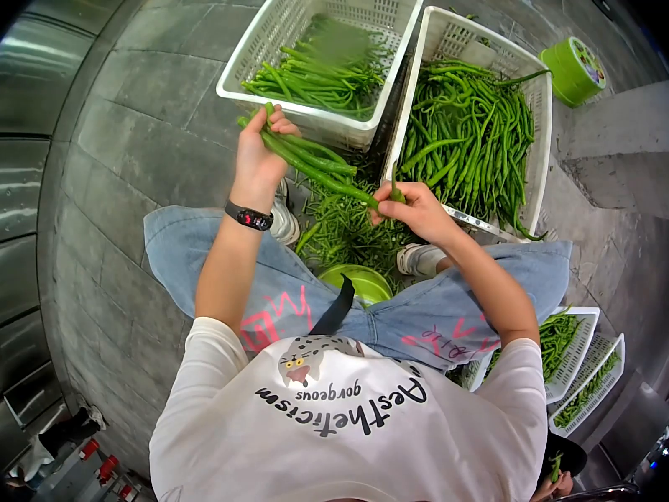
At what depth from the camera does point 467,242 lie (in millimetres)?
304

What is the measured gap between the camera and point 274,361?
0.325 metres

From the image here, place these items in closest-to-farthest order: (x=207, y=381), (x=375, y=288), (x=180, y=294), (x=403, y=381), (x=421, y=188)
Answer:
1. (x=207, y=381)
2. (x=403, y=381)
3. (x=421, y=188)
4. (x=180, y=294)
5. (x=375, y=288)

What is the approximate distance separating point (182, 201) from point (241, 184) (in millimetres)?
692

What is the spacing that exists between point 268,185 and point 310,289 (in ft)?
0.639

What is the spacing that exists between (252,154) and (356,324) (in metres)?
0.324

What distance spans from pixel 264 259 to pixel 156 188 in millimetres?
753

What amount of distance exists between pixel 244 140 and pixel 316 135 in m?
0.468

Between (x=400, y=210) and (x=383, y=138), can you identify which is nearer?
(x=400, y=210)

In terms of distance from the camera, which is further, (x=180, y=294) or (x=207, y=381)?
(x=180, y=294)

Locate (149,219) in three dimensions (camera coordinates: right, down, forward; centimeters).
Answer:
(-27.2, -4.8, 30.5)

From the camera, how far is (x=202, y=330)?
0.298 meters

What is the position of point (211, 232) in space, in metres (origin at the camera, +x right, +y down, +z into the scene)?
(-0.185, -0.028, 0.354)

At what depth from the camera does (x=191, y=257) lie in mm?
323

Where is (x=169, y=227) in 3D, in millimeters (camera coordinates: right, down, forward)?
(-237, -35, 314)

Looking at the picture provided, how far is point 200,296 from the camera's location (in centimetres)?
31.7

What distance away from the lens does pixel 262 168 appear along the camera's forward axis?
0.287 m

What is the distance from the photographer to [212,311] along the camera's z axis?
0.318 m

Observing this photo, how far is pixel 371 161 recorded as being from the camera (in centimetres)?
75.2

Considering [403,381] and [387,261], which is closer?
[403,381]

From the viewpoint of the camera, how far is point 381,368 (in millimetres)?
280

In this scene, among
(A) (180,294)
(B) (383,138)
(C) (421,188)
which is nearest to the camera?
(C) (421,188)

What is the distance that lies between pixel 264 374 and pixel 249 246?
0.540 feet
